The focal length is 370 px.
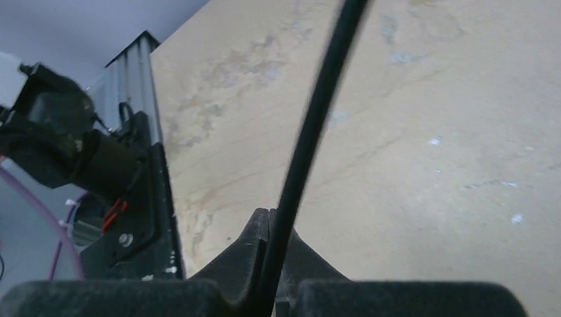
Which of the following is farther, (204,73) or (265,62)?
(204,73)

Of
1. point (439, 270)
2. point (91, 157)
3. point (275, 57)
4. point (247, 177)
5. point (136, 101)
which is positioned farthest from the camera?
point (136, 101)

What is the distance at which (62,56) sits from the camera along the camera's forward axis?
0.596m

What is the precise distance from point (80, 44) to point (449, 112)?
0.569m

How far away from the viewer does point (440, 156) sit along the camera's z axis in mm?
249

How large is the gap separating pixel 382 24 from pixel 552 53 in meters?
0.137

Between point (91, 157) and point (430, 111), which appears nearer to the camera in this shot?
point (430, 111)

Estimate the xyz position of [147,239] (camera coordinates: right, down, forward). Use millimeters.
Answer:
(-127, 78, 350)

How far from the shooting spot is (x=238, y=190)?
13.16 inches

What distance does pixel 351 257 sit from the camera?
247mm

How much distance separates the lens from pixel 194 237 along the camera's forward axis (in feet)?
1.096

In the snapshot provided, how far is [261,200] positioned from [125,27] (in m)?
0.445

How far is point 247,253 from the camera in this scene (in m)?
0.094

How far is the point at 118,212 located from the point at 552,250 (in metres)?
0.374

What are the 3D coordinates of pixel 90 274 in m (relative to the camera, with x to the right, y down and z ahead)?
(-0.198, 0.121, 0.375)

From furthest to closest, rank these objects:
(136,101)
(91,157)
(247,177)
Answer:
(136,101) > (91,157) > (247,177)

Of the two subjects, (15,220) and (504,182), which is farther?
(15,220)

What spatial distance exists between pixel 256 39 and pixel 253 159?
166 millimetres

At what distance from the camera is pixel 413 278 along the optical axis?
0.220 m

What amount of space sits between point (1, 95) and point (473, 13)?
1.227ft

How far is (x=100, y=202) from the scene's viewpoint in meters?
0.418

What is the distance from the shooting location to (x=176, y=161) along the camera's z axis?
0.407 metres

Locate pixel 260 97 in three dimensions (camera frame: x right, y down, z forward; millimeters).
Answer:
(-21, -62, 381)
